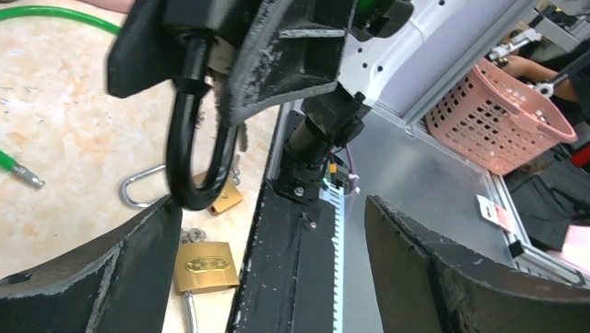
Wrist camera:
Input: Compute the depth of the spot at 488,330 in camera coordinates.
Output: 68 millimeters
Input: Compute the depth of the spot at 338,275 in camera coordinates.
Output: 512 millimeters
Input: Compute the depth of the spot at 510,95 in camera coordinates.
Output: 1009 millimeters
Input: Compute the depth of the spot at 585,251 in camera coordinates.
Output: 2540 millimeters
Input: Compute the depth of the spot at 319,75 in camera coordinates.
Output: 165 millimeters
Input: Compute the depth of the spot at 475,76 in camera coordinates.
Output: 833 millimeters
